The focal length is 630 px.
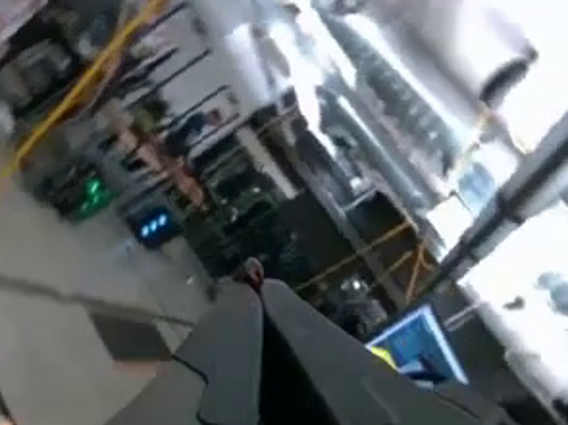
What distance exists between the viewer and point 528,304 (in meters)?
4.59

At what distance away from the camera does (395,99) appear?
16.494ft

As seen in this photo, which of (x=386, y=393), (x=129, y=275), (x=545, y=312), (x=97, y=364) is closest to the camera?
(x=386, y=393)

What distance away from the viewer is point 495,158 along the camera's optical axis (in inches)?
166.72

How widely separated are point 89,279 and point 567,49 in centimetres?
326.1

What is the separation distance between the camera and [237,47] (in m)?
5.51

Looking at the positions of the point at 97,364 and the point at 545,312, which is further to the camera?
the point at 545,312

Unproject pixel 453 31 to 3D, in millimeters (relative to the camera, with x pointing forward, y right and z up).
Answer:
(4043, 1030, 1126)

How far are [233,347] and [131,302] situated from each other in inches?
198.21

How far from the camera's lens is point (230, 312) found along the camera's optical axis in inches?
3.57

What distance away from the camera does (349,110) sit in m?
5.41

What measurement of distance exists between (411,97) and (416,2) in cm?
84.7

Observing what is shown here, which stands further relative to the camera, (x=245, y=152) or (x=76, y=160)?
(x=245, y=152)

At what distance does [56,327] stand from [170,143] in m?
2.53

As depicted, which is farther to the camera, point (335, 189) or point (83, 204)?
point (335, 189)

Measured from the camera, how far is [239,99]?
5.61m

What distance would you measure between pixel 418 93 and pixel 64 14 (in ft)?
8.55

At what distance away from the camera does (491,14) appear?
359.8cm

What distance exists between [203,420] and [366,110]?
544.6cm

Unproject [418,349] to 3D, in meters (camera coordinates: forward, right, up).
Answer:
(1.450, 0.292, -0.304)

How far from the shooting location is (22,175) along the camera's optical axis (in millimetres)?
4420

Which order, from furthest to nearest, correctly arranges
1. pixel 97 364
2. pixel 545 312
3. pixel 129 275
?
pixel 129 275, pixel 545 312, pixel 97 364

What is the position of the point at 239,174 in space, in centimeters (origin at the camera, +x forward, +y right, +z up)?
(564.5, -41.8, 34.9)
